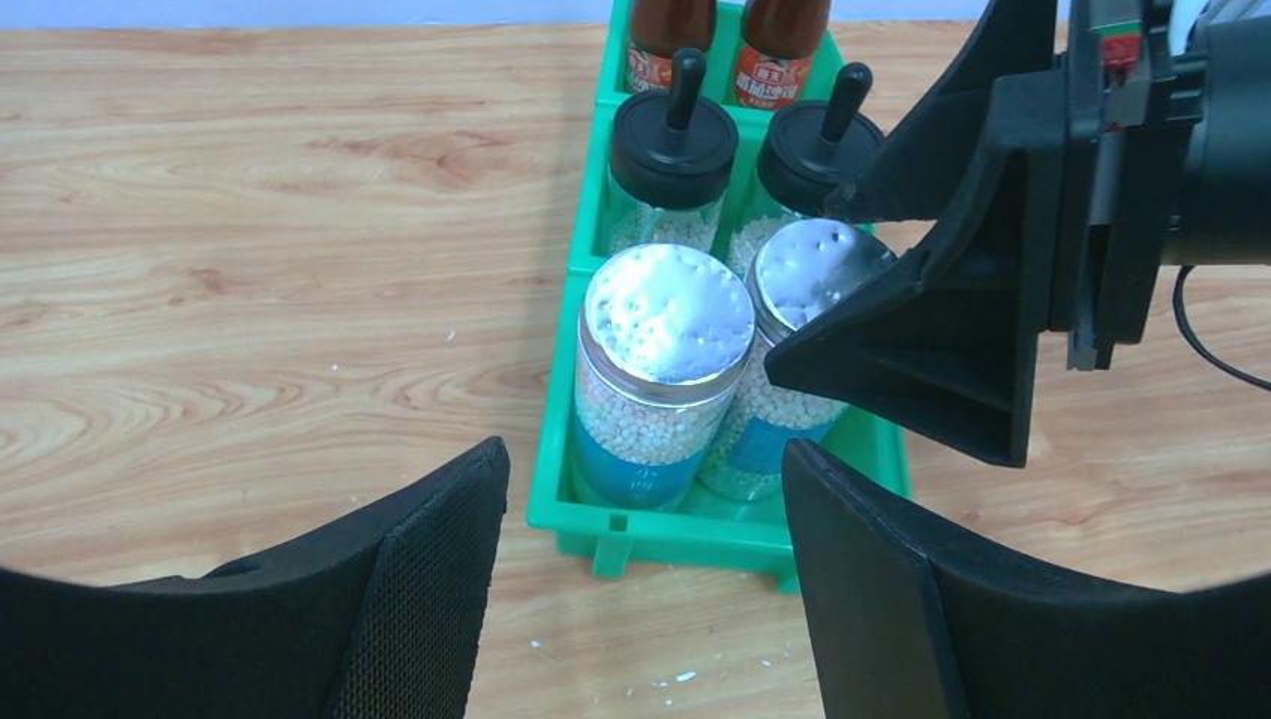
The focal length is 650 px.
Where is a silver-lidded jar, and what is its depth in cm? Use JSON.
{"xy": [669, 310], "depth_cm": 20.6}
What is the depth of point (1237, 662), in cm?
4.2
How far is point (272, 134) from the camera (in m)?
0.43
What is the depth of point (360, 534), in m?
0.09
